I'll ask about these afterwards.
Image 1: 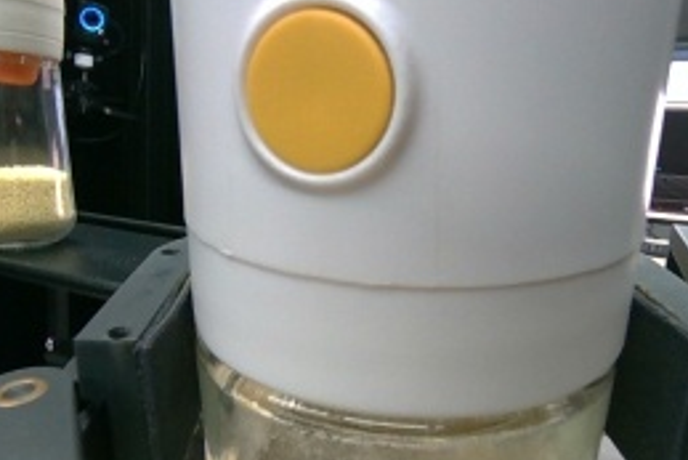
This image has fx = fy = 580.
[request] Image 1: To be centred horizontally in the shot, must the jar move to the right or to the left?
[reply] right
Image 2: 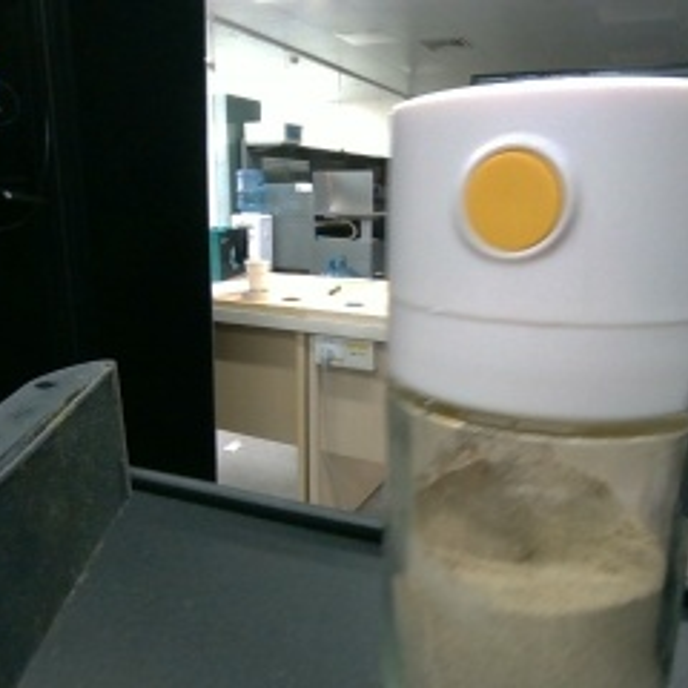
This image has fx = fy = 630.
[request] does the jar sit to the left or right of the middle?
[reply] right
